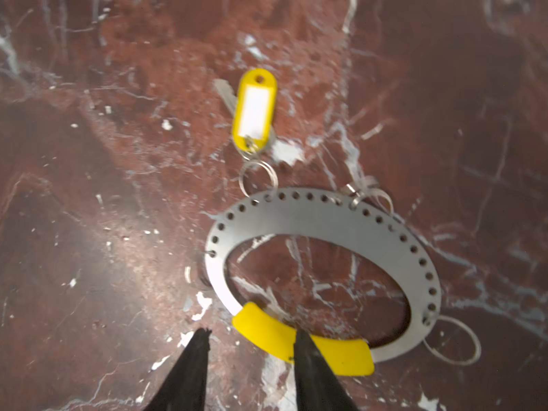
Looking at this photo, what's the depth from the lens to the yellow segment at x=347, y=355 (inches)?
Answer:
5.3 in
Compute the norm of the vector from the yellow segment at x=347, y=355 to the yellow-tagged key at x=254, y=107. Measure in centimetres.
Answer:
14.6 cm
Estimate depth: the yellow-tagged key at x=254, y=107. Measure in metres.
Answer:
0.141 m
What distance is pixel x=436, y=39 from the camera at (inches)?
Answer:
5.9 in
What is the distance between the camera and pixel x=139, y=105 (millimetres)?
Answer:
143 mm
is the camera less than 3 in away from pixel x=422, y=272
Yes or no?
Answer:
no
